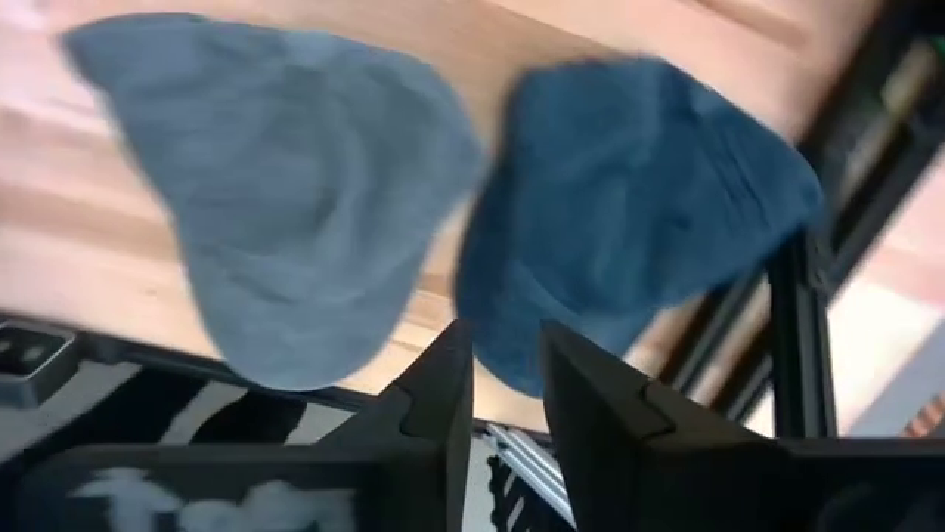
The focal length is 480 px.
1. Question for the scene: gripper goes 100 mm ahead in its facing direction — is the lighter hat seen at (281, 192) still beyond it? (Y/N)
Y
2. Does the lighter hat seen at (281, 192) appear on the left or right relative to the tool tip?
left
